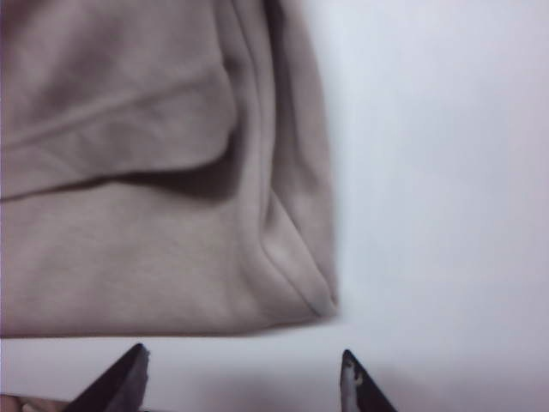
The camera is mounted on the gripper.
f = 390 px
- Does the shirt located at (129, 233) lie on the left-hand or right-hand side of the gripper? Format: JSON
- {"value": "left"}
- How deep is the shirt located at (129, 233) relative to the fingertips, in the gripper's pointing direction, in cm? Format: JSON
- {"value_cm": 6.3}
